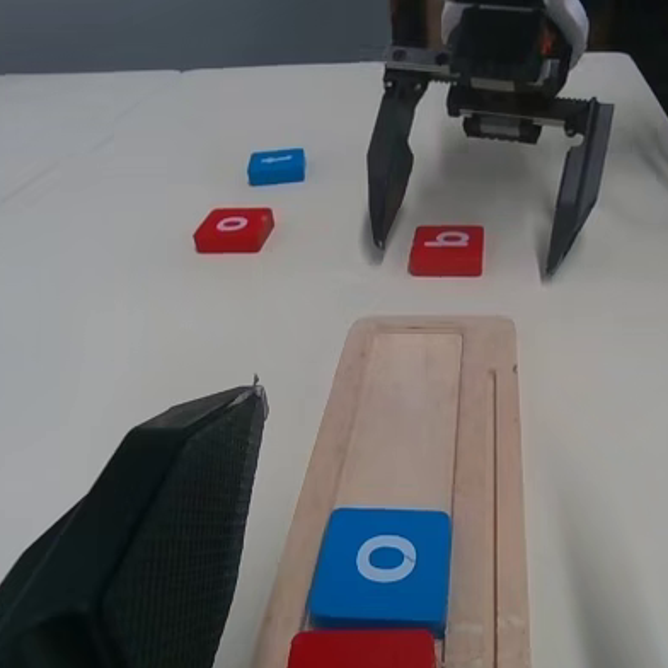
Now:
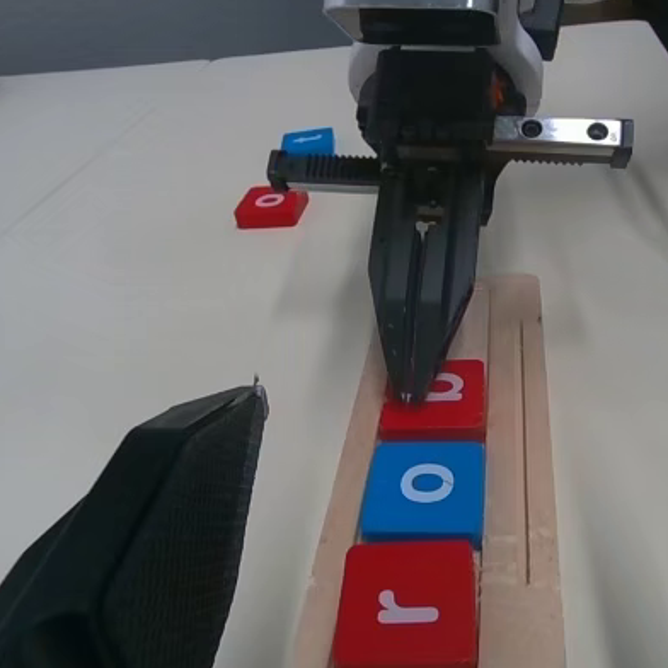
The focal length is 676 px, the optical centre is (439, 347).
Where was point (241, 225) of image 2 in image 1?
[200, 249]
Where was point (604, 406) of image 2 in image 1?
[581, 468]
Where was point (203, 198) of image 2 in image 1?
[163, 217]
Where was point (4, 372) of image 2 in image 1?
out of view
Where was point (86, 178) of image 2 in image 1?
[39, 189]
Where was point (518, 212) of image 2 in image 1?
[495, 247]
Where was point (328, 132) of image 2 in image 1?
[298, 152]
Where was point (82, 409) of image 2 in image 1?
[9, 452]
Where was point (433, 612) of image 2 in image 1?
out of view
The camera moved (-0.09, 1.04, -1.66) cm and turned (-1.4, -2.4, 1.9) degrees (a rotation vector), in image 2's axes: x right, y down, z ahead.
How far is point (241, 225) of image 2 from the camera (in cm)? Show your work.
Same point in image 1: (200, 249)
Lens distortion: small
Corrected for the turn = (200, 249) rotated by (1.4, 2.4, -1.9) degrees = (227, 241)
Shift in y = 241 - 225 = 16 px
Pixels from centre = 241 - 347 = -106 px
Depth = (focal length × move down - pixels from centre × move ahead) / shift = (676 × 1.04 - (-106) × (-1.66)) / 16 = (703.04 - 175.96) / 16 = 527.08 / 16 = 32.9 cm
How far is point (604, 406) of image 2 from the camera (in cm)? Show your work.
Same point in image 1: (581, 468)
Lens distortion: small
Corrected for the turn = (581, 468) rotated by (1.4, 2.4, -1.9) degrees = (614, 447)
Shift in y = 447 - 406 = 41 px
Pixels from centre = 447 - 347 = 100 px
Depth = (focal length × move down - pixels from centre × move ahead) / shift = (676 × 1.04 - 100 × (-1.66)) / 41 = (703.04 - (-166)) / 41 = 869.04 / 41 = 21.2 cm
